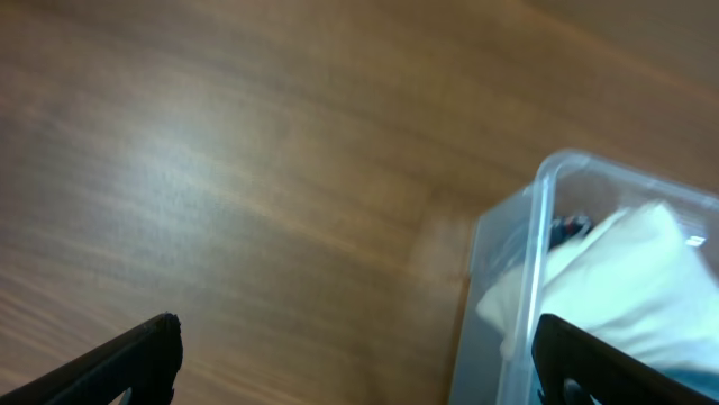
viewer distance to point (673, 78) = 48 centimeters
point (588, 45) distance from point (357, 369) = 48 centimeters
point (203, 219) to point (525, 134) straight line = 36 centimeters
